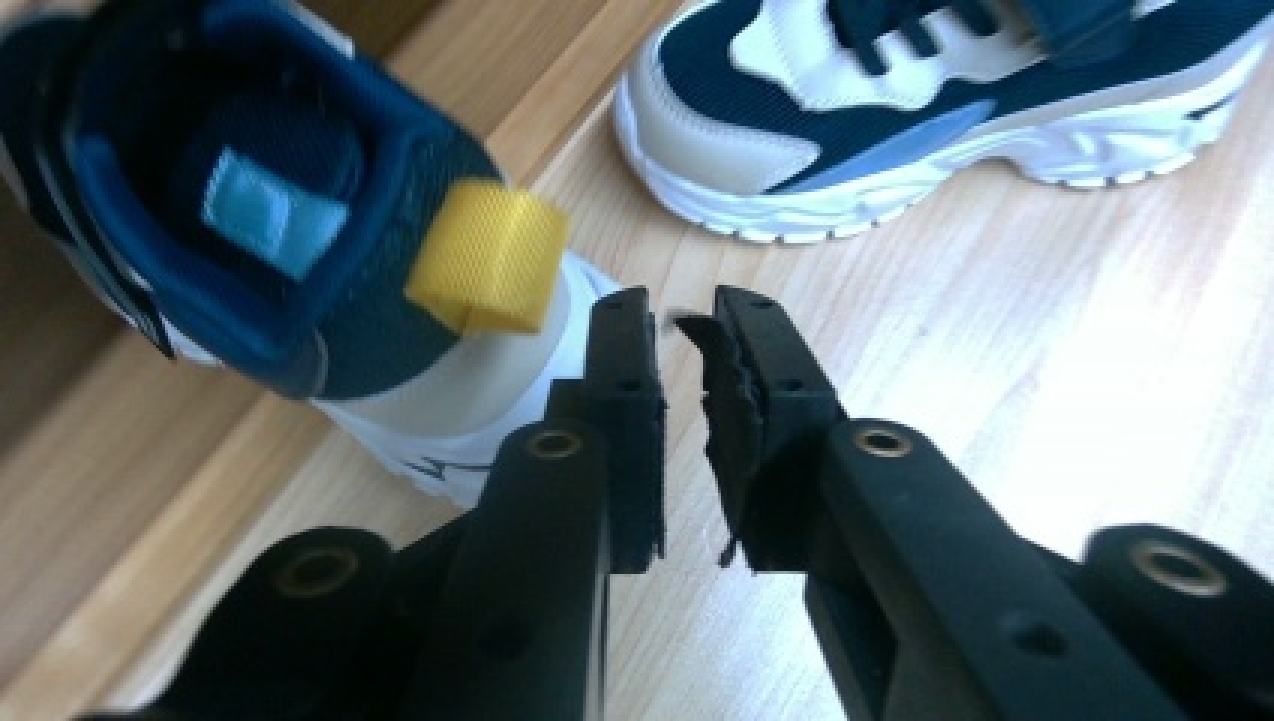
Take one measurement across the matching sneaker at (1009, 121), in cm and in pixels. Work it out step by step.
True span ≈ 21.4 cm
Endpoints: (614, 121), (1224, 121)
Apparent span = 1224 - 614 = 610 px
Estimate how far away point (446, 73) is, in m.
0.250
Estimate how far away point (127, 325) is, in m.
0.214
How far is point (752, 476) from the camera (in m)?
0.087
